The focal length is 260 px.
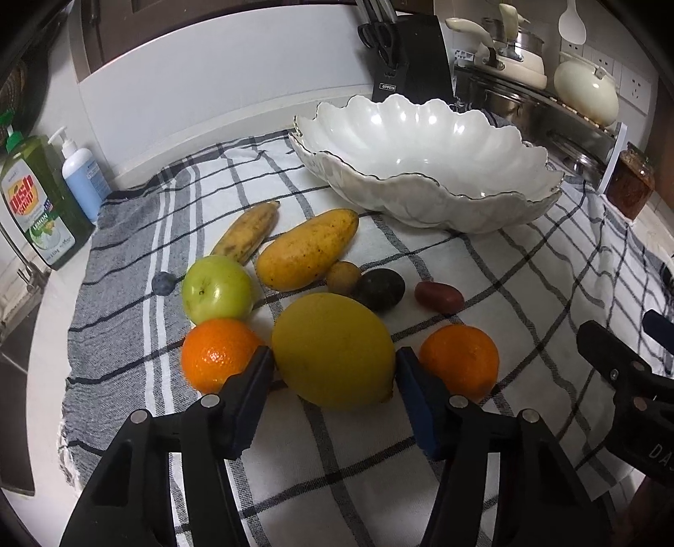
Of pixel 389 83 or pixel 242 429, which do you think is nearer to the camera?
pixel 242 429

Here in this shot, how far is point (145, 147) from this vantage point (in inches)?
12.08

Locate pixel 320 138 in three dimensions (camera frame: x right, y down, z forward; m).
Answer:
(-0.015, -0.168, 0.260)

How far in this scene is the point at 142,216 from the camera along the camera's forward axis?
26.5 cm

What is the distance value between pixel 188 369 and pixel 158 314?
0.320 feet

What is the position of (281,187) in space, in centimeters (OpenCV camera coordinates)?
(-5.9, -11.0, 27.1)

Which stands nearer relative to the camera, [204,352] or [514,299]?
[204,352]

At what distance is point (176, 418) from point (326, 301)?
77mm

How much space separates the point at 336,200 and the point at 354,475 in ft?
0.755

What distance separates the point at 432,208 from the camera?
0.513ft

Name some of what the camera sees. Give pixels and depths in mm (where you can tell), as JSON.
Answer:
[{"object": "red fruit", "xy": [440, 297], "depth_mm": 155}, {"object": "blue pump bottle", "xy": [81, 176]}, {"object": "green apple", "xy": [217, 288], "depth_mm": 137}, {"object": "big yellow citrus", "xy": [332, 351], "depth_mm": 99}, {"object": "mango", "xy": [306, 250], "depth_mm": 155}, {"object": "small tan fruit", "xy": [343, 278], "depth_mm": 166}]

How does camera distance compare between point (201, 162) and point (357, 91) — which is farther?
point (357, 91)

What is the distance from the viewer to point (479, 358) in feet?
0.356

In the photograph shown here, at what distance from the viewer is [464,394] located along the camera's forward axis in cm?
10.5

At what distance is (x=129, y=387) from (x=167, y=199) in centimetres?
25.7

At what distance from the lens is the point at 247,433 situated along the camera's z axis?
0.236ft

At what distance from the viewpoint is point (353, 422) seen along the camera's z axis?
12.7cm

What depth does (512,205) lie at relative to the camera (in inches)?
5.29
